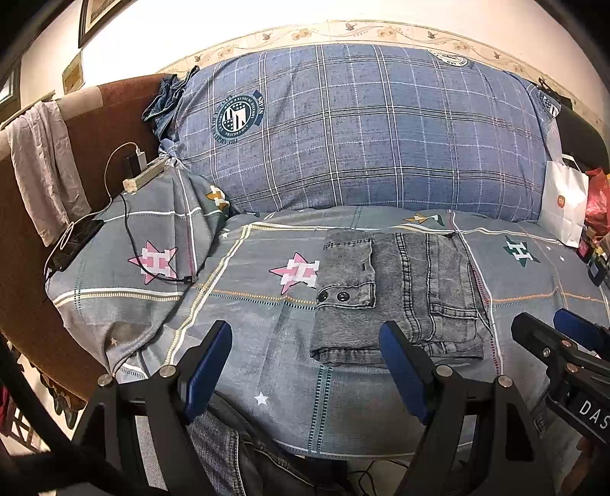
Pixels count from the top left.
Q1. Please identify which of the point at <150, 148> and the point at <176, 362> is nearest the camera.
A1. The point at <176, 362>.

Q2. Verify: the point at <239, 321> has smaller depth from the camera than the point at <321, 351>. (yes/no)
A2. no

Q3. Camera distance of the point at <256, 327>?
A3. It's 12.6 inches away.

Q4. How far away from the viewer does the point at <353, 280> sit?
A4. Maybe 11.3 inches.

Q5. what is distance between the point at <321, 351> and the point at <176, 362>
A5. Around 8.7 inches, point to point.

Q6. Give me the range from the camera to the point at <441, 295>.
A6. It's about 10.1 inches away.

